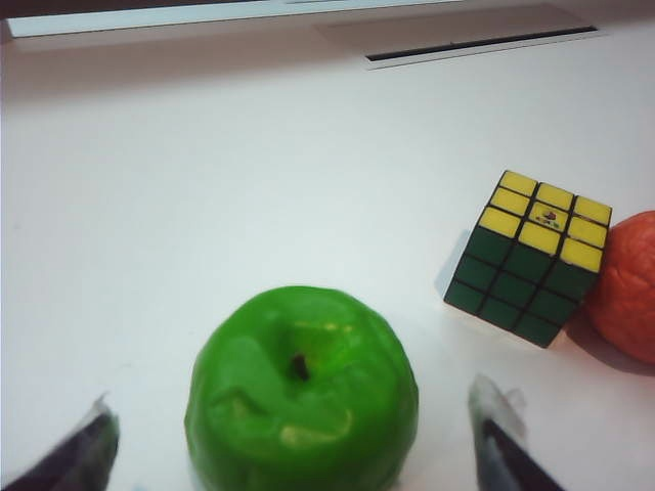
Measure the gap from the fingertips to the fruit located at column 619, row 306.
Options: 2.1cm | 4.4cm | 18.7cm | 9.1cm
18.7cm
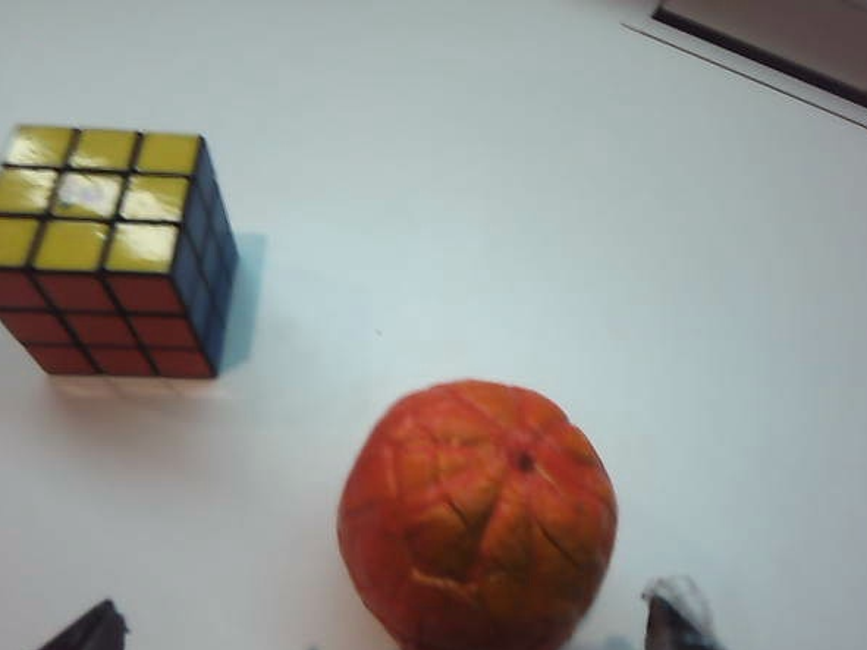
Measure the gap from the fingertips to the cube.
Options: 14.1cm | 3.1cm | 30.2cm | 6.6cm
14.1cm
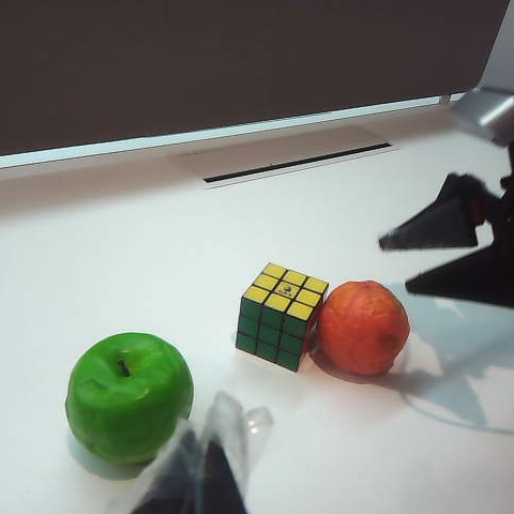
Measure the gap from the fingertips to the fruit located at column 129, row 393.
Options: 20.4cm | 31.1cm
20.4cm
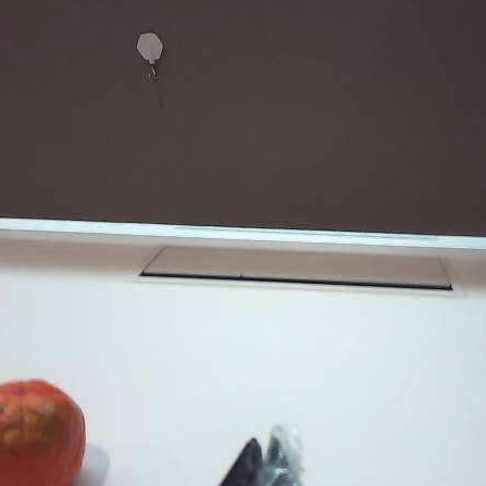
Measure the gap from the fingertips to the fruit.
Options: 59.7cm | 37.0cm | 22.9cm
22.9cm
